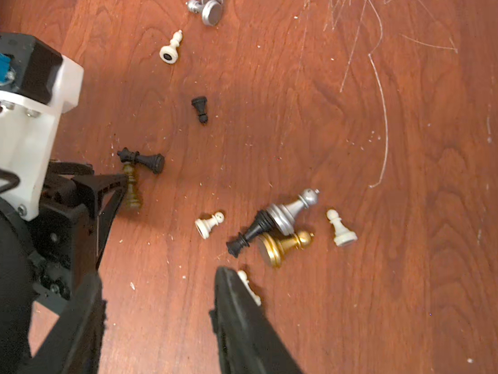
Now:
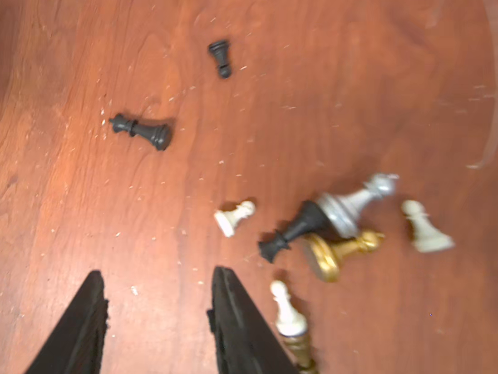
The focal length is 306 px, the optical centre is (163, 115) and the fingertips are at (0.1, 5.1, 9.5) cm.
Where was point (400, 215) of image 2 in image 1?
[326, 221]
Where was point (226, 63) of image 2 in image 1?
[204, 113]
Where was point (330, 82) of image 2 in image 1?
[276, 127]
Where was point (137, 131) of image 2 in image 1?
[139, 159]
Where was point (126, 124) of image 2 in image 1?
[131, 154]
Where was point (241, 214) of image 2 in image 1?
[214, 221]
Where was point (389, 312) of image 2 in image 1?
[320, 293]
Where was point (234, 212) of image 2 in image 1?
[210, 220]
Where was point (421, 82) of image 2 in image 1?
[336, 128]
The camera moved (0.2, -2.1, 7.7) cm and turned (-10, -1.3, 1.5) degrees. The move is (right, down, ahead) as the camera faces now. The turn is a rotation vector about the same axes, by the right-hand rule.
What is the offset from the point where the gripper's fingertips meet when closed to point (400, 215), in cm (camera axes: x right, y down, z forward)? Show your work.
Same point in image 1: (326, 221)
Lens distortion: small
Corrected for the turn = (326, 221) rotated by (10, 1.3, -1.5) degrees = (330, 161)
Disparity in x = 330 − 400 = -70 px
Pixels from centre = 330 − 163 = 167 px
Depth = (focal length × move right − pixels from centre × move ahead) / disparity = (306 × 0.2 − 167 × 7.7) / (-70) = (61.2 − 1285.9) / (-70) = -1224.7 / (-70) = 17.5 cm
Right of the camera ≈ 13.6 cm
Down from the camera ≈ 5.4 cm
Offset = (right, down, depth) − fingertips = (13.6, 5.4, 17.5) − (0.1, 5.1, 9.5) = (13.5, 0.3, 8.0) cm
Between the fingers? no
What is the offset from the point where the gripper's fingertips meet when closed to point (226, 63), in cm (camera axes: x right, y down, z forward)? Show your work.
Same point in image 1: (204, 113)
Lens distortion: small
Corrected for the turn = (204, 113) rotated by (10, 1.3, -1.5) degrees = (211, 58)
Disparity in x = 211 − 226 = -15 px
Pixels from centre = 211 − 163 = 48 px
Depth = (focal length × move right − pixels from centre × move ahead) / disparity = (306 × 0.2 − 48 × 7.7) / (-15) = (61.2 − 369.6) / (-15) = -308.4 / (-15) = 20.6 cm
Right of the camera ≈ 4.2 cm
Down from the camera ≈ -3.2 cm
Offset = (right, down, depth) − fingertips = (4.2, -3.2, 20.6) − (0.1, 5.1, 9.5) = (4.1, -8.3, 11.1) cm
Between the fingers? no
